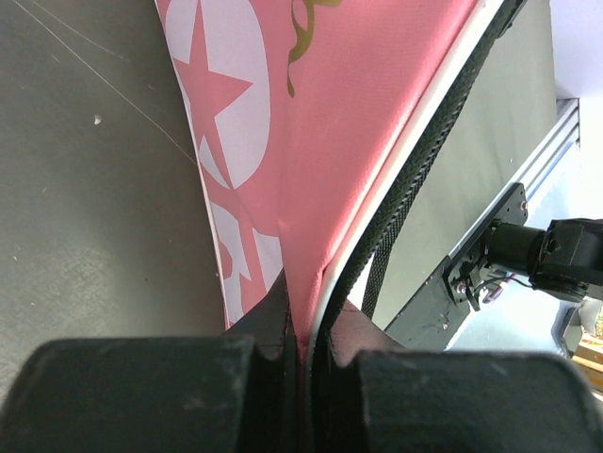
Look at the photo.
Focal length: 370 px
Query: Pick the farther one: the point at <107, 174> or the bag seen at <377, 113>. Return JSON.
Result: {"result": "point at <107, 174>"}
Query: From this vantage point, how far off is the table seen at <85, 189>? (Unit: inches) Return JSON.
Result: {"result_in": 8.1}
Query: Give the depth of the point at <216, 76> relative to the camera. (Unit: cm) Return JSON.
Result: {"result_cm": 16.9}
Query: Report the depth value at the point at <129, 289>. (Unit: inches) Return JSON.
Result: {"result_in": 9.1}
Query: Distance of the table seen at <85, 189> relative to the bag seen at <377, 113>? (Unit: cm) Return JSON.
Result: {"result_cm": 19.0}
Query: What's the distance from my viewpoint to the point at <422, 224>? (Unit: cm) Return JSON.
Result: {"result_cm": 41.1}
